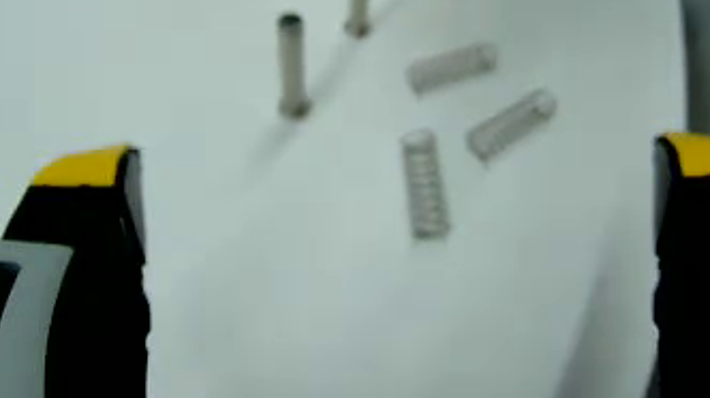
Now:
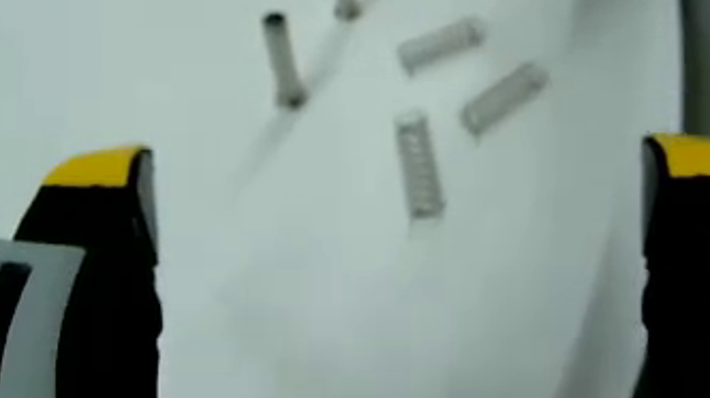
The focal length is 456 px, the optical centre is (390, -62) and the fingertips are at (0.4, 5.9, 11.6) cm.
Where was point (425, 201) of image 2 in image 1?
[429, 222]
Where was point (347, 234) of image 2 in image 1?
[346, 249]
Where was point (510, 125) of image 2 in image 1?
[517, 152]
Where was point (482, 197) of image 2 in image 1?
[486, 223]
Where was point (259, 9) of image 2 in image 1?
[275, 9]
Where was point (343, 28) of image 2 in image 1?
[351, 45]
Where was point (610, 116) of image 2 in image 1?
[615, 149]
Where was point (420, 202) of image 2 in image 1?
[423, 223]
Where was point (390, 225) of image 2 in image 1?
[392, 243]
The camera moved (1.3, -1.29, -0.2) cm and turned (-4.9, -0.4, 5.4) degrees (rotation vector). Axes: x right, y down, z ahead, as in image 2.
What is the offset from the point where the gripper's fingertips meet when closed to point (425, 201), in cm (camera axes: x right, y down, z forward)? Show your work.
In image 1: (429, 222)
Lens distortion: too large to triangulate
Depth: about 17.7 cm
Right of the camera: about 1.5 cm
Down from the camera: about 11.6 cm
From the fingertips = (right, down, depth) - fingertips = (1.5, 11.6, 17.7) - (0.4, 5.9, 11.6) = (1.1, 5.7, 6.1) cm
Would closing now pinch that exact spot? no
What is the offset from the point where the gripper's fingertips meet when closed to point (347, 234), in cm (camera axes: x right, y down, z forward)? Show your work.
In image 1: (346, 249)
Lens distortion: too large to triangulate
Depth: about 16.3 cm
Right of the camera: about -1.8 cm
Down from the camera: about 12.5 cm
From the fingertips = (right, down, depth) - fingertips = (-1.8, 12.5, 16.3) - (0.4, 5.9, 11.6) = (-2.2, 6.6, 4.7) cm
Would closing now pinch that exact spot? no
